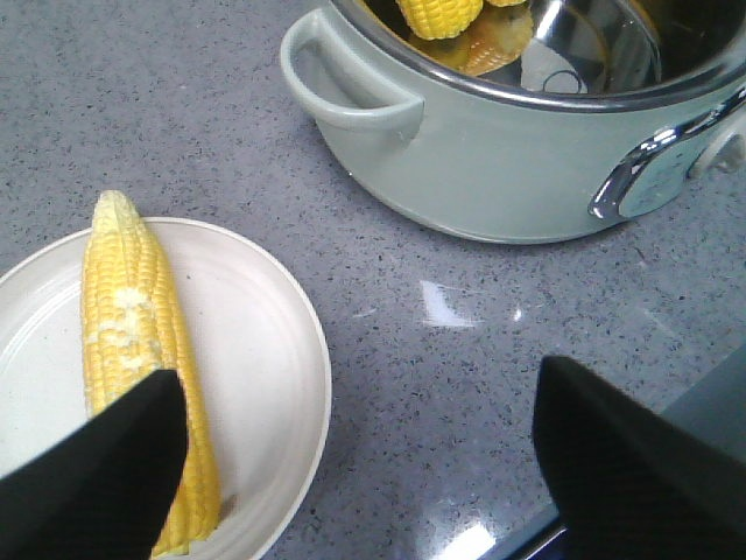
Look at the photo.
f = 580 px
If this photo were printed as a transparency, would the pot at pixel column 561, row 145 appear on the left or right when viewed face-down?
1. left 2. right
1.
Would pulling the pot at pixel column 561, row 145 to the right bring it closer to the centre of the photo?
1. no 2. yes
1.
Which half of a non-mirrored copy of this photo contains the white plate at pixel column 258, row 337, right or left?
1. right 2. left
2.
